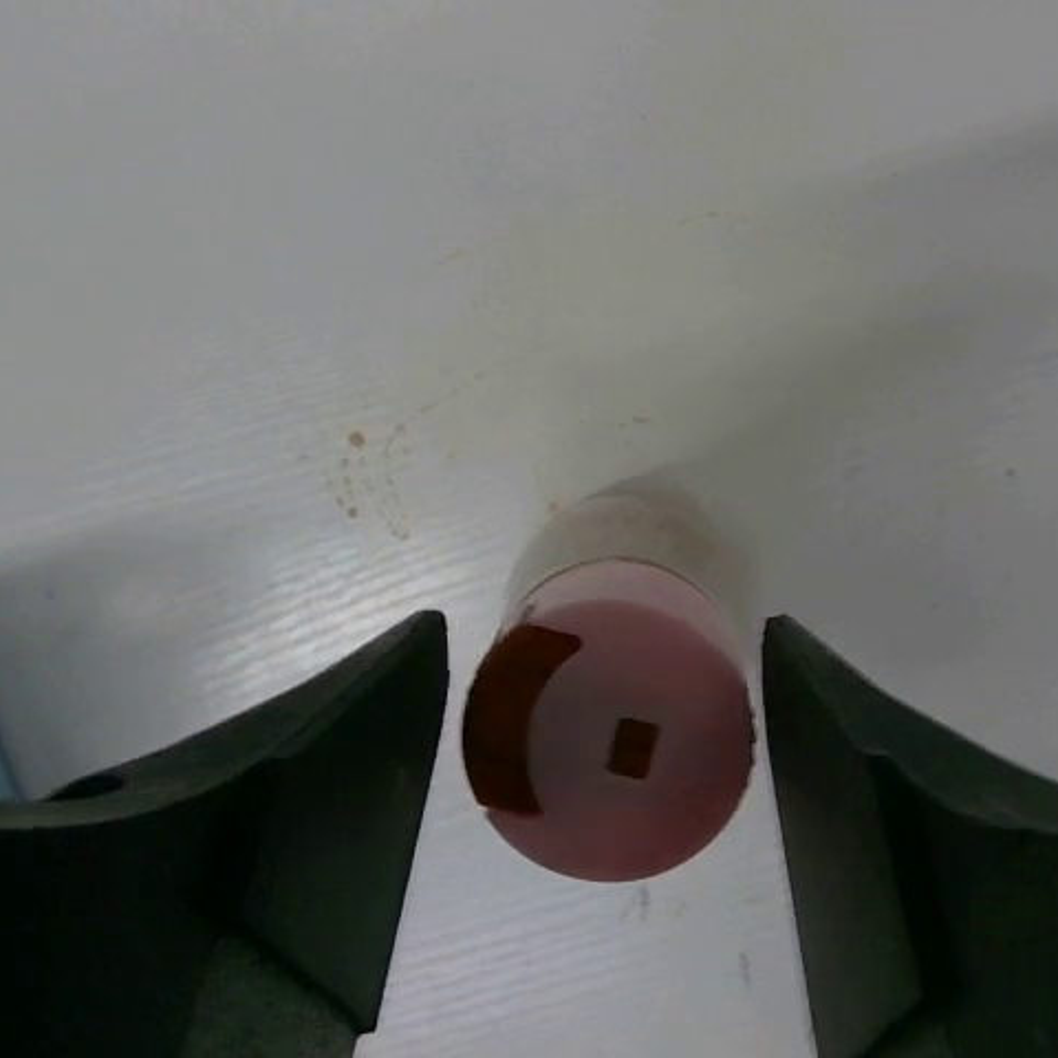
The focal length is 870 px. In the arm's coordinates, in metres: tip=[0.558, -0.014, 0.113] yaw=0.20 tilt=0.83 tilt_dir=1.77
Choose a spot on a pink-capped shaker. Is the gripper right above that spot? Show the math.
Pink-capped shaker: at (611, 739)
Spot straight below the gripper: (600, 633)
Gap right in the picture ≈ 0.003 m
Gap up in the picture ≈ -0.014 m
Picture right, in the arm's axes = (cos(yaw), sin(yaw)) = (cos(0.20), sin(0.20)) = (0.980, 0.199)
Picture up, in the arm's axes = (-sin(yaw), cos(yaw)) = (-0.199, 0.980)
Move = gap right · picture right + gap up · picture up = 0.003 · (0.980, 0.199) + (-0.014) · (-0.199, 0.980) = (0.006, -0.013) m
Target = tip + move = (0.558, -0.014) + (0.006, -0.013) = (0.564, -0.027) m
Length of the move = √(0.006² + (-0.013)²) = 0.014 m
Lined up (within 0.02 m)? 0.014 < 0.02, so yes
